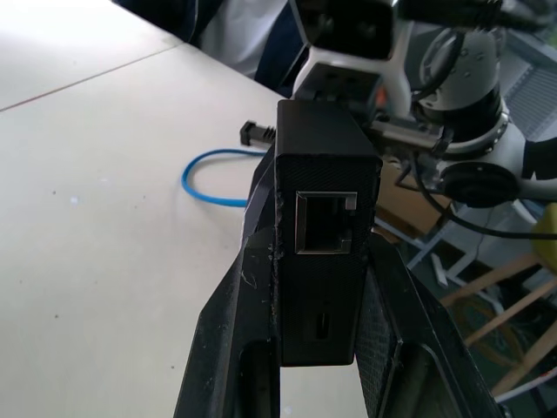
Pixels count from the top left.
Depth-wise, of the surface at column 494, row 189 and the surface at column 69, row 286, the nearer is the surface at column 69, row 286.
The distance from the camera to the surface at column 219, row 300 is 0.07m.
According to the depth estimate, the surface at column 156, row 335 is 0.21m from the camera.
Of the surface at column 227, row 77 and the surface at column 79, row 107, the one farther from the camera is the surface at column 227, row 77.
